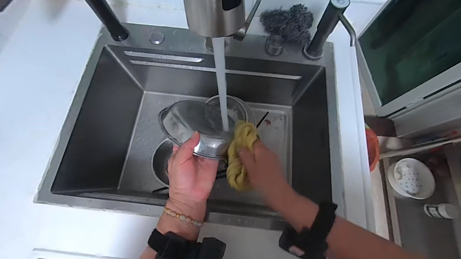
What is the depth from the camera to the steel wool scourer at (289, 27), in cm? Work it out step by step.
Edges: (259, 20), (313, 20)
Physical size parallel to the image plane: about 13.1 cm
Apparent size = 313 - 259 = 54 px
Focal length: about 190 px
Depth = focal length * physical size / apparent size = 190 * 13.1 / 54 = 46.1 cm
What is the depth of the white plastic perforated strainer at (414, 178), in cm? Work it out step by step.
Edges: (387, 178), (434, 178)
Physical size parallel to the image plane: about 27.1 cm
Apparent size = 434 - 387 = 47 px
Depth = focal length * physical size / apparent size = 190 * 27.1 / 47 = 109.6 cm
